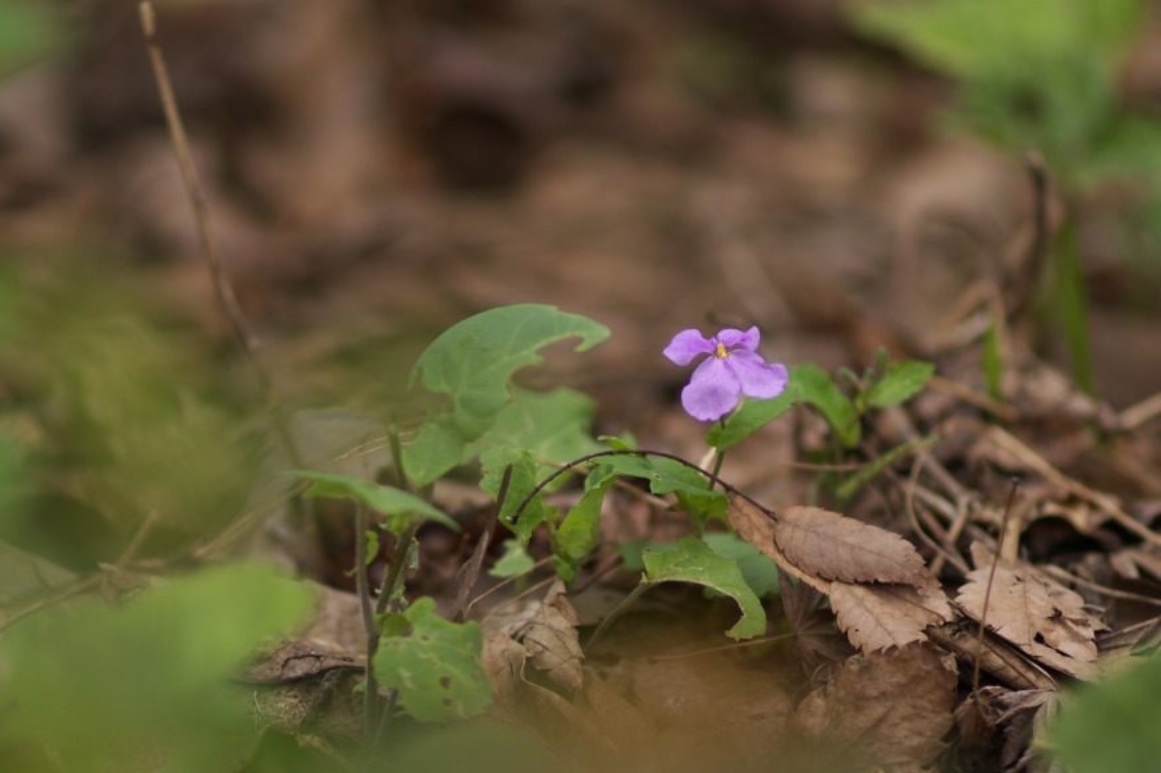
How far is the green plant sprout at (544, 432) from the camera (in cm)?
96.2
